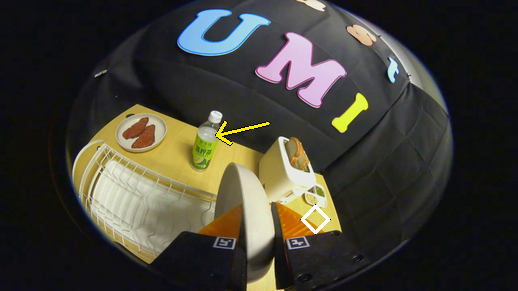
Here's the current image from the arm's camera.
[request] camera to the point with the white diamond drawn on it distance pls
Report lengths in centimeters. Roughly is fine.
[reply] 43
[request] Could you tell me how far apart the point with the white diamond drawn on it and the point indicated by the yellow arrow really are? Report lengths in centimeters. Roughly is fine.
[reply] 50
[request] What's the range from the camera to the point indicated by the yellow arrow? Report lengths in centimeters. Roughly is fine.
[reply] 29
